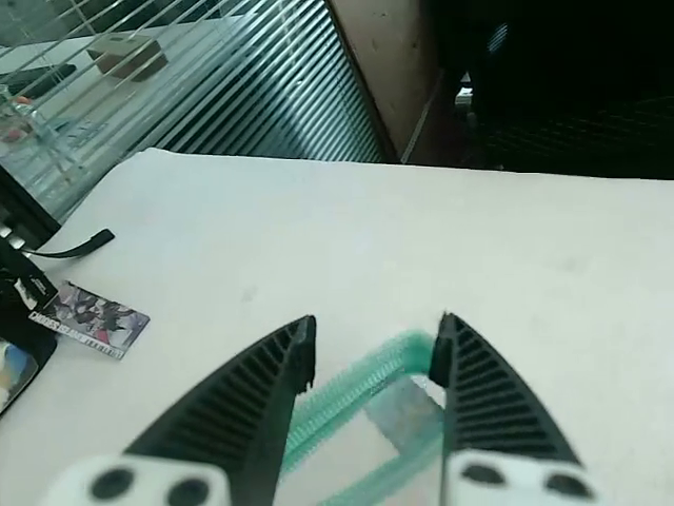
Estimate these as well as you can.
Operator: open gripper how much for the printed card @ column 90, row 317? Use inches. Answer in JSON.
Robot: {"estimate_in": 1.9}
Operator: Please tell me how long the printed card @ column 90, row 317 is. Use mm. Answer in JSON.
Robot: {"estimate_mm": 98}
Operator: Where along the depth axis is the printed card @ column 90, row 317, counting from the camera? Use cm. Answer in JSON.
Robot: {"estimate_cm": 47.5}
